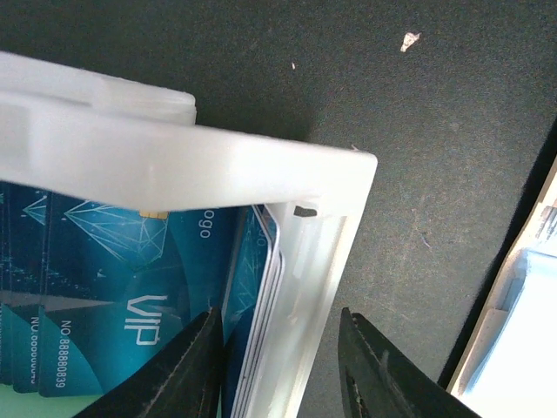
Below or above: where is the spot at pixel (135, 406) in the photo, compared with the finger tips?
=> below
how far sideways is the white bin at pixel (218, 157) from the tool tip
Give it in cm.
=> left 1.1
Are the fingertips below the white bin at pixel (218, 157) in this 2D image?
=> yes
